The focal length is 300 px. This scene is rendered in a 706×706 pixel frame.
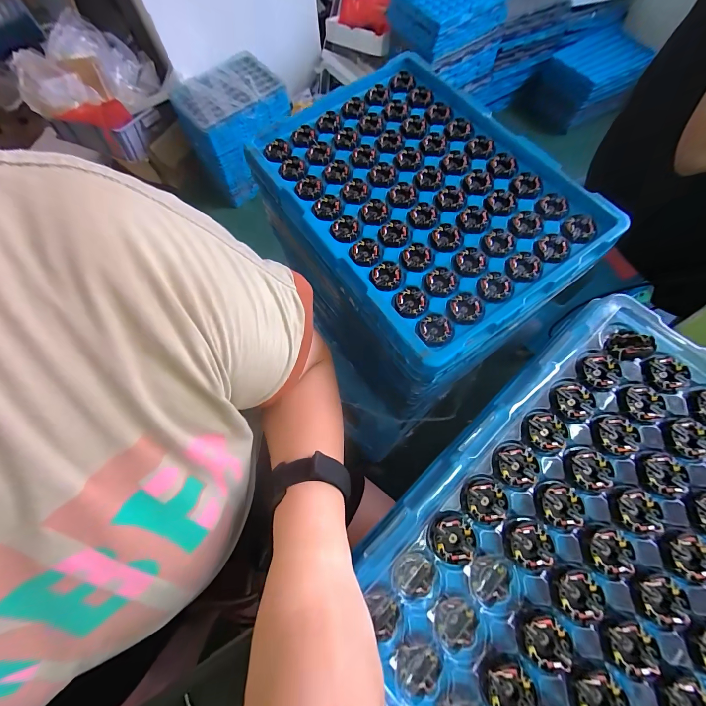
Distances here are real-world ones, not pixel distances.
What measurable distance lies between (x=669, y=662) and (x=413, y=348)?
0.873ft

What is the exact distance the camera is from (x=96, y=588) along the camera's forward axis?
0.595 ft

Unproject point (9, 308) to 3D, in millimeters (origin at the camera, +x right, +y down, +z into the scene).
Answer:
(-135, -18, 119)

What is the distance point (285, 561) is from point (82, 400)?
149 mm

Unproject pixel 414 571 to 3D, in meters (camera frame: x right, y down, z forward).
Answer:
(0.048, 0.169, 0.234)

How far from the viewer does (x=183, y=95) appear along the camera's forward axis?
3.899 feet

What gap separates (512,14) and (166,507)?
1926 millimetres

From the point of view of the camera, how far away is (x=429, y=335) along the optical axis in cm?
29.0

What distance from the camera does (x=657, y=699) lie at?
191 millimetres

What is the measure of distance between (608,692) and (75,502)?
0.34 metres

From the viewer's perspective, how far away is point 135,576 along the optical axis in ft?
0.63

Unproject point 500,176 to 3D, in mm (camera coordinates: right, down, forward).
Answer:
(172, -206, 353)

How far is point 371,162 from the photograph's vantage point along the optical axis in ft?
1.21

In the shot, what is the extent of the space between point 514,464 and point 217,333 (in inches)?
9.62

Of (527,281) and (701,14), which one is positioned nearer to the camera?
(527,281)

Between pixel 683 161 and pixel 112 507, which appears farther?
pixel 683 161

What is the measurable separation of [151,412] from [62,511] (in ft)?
0.20

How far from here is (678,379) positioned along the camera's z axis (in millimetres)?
258

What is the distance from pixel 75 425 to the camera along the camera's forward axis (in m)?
0.14

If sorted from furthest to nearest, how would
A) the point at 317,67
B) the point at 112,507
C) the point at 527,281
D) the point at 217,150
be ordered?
the point at 317,67 → the point at 217,150 → the point at 527,281 → the point at 112,507

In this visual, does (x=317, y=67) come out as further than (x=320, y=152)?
Yes

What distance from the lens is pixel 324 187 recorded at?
36.0 cm

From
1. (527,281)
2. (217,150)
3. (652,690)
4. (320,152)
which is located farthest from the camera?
(217,150)
